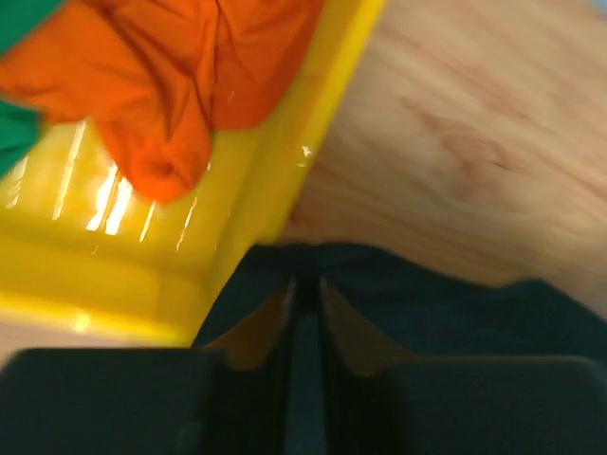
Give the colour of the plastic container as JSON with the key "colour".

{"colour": "yellow"}

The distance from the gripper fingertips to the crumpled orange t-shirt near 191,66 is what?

~0.140 meters.

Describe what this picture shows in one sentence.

A blurry close-up from above shows a yellow plastic container holding crumpled orange and green items, beside a dark piece of fabric on a wood-grain surface, with dark gripper fingers at the bottom edge.

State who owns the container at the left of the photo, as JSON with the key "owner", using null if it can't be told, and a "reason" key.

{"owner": null, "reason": "The photo doesn't show who owns the container."}

